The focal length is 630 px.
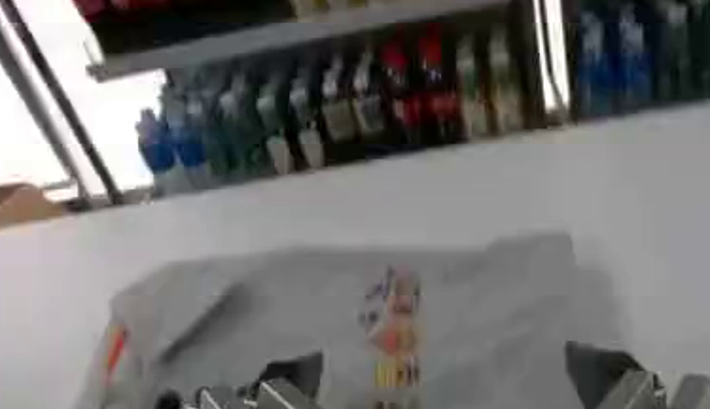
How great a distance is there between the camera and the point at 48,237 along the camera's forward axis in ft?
2.005

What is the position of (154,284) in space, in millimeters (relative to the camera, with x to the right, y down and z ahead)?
(-140, 57, 460)

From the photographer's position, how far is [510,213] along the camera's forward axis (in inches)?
17.27

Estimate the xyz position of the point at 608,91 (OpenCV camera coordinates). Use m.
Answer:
(0.516, -0.229, 1.228)

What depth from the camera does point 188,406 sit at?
370 mm

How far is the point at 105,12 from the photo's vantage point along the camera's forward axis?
134.6 centimetres

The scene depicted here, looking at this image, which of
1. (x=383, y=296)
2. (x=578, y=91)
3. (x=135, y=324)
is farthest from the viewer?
(x=578, y=91)

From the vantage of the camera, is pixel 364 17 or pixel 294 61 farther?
pixel 294 61

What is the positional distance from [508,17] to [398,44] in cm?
25.0

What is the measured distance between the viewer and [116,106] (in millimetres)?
2212

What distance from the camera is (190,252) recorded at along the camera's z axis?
516mm

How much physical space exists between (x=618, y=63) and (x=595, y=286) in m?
0.995

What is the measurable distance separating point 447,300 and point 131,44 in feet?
3.852

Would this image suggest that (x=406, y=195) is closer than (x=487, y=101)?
Yes

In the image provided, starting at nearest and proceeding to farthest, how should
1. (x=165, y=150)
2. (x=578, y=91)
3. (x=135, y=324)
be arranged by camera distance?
(x=135, y=324) → (x=578, y=91) → (x=165, y=150)

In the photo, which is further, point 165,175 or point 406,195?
point 165,175

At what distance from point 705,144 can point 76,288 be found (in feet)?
1.630

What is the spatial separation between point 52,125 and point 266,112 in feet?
3.874

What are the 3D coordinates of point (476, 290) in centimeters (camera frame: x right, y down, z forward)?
(7.6, 5.3, 38.2)

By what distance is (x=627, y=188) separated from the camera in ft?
1.390

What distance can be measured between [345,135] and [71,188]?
4.668 feet

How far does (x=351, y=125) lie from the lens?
4.487 ft

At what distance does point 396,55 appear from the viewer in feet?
4.274
